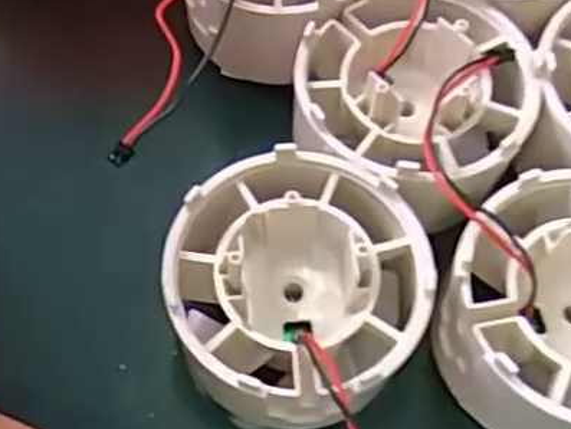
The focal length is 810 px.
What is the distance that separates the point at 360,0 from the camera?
0.618 feet

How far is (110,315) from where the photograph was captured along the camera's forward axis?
21.2 cm

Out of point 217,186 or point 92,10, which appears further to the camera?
point 92,10

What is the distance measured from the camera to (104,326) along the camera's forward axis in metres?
0.21

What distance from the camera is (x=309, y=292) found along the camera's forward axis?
171mm

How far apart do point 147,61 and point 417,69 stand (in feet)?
0.28

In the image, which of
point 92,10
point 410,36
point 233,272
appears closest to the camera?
point 233,272

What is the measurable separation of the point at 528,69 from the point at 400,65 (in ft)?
0.09

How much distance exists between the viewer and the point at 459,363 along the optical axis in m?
0.17

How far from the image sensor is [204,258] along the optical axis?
16.1cm

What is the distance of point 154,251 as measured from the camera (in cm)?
20.5

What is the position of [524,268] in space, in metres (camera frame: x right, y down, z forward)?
(0.045, 0.010, 0.161)

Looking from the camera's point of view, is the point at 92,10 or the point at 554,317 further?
the point at 92,10

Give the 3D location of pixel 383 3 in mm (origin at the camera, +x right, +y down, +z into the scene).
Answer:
(22, -49, 190)

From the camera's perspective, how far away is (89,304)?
8.43 inches

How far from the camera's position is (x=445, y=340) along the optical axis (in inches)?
6.87

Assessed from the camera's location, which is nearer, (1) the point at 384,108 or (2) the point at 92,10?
(1) the point at 384,108

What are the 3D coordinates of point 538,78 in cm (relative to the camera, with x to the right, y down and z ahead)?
(5.3, -2.9, 17.9)

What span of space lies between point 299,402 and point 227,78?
98 mm

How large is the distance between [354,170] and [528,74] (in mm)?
44

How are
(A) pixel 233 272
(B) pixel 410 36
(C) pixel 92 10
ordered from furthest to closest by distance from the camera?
(C) pixel 92 10
(B) pixel 410 36
(A) pixel 233 272

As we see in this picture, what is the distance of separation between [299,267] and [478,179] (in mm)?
41
